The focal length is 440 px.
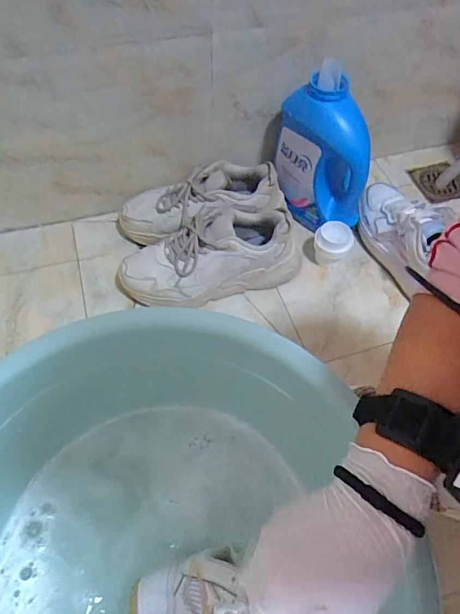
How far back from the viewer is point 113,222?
0.77m

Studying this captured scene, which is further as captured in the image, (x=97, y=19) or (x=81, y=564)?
(x=97, y=19)

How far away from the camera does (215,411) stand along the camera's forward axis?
1.785 ft

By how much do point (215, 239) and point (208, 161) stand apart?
19.5cm

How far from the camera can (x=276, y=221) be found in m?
0.66

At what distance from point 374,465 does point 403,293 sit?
46.0 cm

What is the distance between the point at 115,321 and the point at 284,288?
0.33 metres

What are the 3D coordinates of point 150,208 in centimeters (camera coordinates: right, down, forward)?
(-13.2, -16.3, 72.1)

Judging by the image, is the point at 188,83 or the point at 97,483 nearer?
the point at 97,483

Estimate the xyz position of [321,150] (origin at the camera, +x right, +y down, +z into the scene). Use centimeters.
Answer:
(13.4, -22.8, 63.9)

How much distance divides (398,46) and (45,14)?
52.3 cm

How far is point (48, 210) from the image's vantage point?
74.6cm

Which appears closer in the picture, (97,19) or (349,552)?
(349,552)

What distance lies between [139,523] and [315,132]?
56.4 cm

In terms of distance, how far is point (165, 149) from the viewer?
0.71m

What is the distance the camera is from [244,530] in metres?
0.48

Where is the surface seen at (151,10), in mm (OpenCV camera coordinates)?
(-95, -358, 528)

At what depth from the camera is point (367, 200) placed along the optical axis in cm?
71.9

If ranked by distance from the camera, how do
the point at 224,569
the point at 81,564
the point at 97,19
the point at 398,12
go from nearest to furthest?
the point at 224,569
the point at 81,564
the point at 97,19
the point at 398,12

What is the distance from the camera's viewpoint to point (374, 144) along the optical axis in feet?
2.77

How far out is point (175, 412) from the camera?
546 mm

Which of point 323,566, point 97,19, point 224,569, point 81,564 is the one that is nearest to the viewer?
point 323,566

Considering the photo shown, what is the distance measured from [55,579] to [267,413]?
0.916ft
